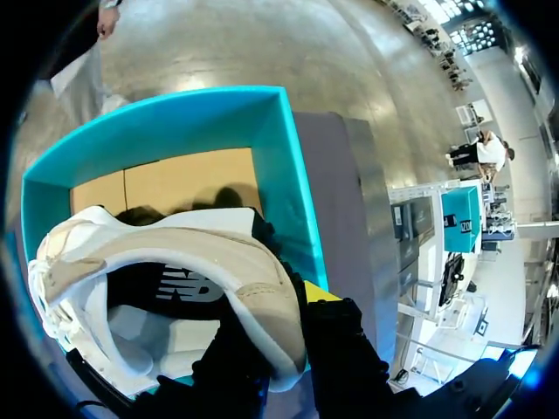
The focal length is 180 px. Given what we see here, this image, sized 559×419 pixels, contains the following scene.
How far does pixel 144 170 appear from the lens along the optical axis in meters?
0.201

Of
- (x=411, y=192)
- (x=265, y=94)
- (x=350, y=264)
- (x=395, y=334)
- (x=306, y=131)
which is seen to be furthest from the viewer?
(x=411, y=192)

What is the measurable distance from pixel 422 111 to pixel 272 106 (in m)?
3.464

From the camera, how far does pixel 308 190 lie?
0.154 meters

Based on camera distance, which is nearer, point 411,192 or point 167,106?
point 167,106

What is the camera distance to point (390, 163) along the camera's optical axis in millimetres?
1620

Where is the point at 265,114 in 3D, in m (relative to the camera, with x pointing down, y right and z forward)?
(-0.110, -0.028, 0.180)

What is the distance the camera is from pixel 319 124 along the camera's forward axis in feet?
1.075

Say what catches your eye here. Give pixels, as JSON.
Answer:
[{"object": "shoe", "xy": [174, 263]}]

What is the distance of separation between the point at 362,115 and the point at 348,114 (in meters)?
0.199

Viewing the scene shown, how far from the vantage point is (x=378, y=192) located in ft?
1.289

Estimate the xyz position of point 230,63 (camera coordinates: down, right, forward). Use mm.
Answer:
(-1158, -472, 991)

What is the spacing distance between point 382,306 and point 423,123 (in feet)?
10.074

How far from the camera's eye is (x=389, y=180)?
5.212ft

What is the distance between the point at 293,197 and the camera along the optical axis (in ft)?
0.558

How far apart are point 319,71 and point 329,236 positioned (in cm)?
170.7

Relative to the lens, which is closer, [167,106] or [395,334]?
[167,106]

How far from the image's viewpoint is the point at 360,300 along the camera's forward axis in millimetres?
361
